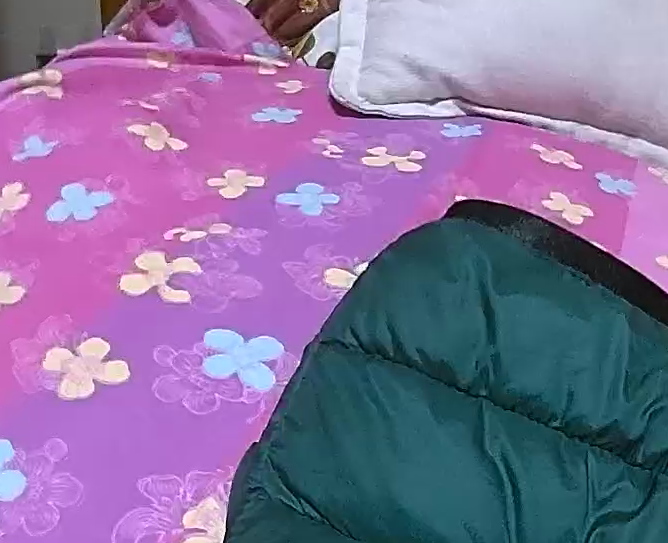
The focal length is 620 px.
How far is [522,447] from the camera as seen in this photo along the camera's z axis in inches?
4.72

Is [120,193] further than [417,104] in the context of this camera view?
No

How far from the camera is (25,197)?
374mm

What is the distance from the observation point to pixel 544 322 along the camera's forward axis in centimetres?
13.8

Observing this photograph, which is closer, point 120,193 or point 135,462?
point 135,462

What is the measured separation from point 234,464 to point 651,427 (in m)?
0.150

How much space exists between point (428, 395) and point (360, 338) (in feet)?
0.074

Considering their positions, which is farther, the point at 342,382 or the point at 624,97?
the point at 624,97

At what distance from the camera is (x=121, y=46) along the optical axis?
2.043 ft

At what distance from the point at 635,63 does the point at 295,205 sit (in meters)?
0.391

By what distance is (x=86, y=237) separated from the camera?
0.346m

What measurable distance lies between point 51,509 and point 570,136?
51.2cm

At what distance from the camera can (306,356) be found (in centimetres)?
14.8

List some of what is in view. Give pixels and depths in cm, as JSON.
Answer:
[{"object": "white pillow", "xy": [523, 3], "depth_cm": 53.5}, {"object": "dark green puffer jacket", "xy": [583, 433], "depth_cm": 12.5}]

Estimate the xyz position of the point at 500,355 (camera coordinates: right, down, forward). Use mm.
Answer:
(37, 18, 134)

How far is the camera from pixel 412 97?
0.530 metres

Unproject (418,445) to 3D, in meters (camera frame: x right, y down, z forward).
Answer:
(0.017, 0.035, 0.121)

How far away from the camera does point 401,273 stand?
0.496 feet
